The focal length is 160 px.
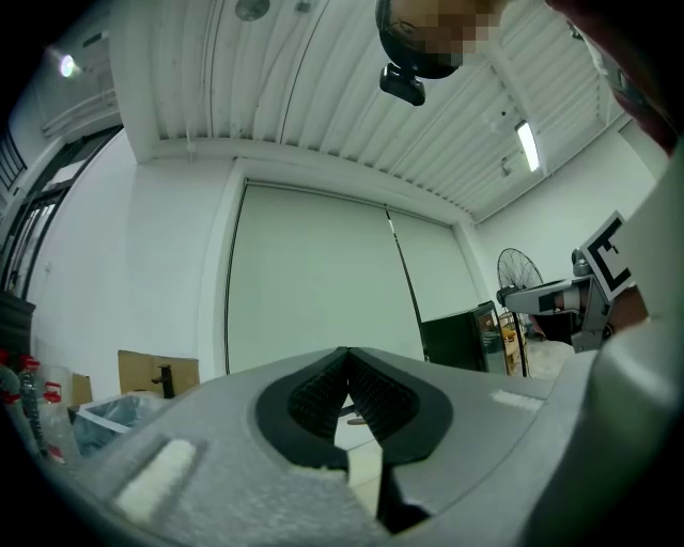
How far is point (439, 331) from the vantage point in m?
0.914

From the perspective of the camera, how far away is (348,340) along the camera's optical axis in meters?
1.220

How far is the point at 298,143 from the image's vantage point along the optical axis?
1.401 metres

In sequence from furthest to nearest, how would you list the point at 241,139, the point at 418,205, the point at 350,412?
the point at 418,205
the point at 241,139
the point at 350,412

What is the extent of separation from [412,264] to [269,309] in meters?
1.619

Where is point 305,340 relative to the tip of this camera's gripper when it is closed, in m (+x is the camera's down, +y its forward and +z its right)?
(0.458, 0.978, -0.287)

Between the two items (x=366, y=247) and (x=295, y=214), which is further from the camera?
(x=366, y=247)

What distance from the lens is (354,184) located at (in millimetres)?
1736

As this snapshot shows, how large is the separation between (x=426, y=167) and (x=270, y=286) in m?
2.427

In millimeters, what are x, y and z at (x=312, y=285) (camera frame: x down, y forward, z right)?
(130, 1268, -250)

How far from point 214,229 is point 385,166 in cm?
200.6

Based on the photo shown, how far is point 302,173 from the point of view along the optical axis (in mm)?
1484

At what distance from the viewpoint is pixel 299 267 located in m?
1.281

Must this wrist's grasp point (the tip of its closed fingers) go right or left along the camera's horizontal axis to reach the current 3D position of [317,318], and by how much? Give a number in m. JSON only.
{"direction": "left", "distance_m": 0.205}

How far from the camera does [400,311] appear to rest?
5.050 ft

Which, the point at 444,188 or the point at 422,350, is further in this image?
the point at 444,188

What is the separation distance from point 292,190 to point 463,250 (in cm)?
308.0

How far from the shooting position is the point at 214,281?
2.638 ft

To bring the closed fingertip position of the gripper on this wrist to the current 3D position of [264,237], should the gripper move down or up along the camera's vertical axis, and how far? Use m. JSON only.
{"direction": "up", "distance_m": 0.319}

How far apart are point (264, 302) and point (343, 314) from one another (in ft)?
2.028

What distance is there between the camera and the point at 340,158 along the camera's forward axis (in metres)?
1.652

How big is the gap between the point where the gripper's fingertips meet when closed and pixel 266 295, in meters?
1.144

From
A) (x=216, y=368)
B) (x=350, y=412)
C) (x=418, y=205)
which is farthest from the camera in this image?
(x=418, y=205)

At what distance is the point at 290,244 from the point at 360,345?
3.393 ft

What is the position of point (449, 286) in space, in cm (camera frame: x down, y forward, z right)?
(25.1, 207.7, 152.3)

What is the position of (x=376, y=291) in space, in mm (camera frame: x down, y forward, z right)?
(206, 1507, 313)

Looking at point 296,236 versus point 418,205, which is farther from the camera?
point 418,205
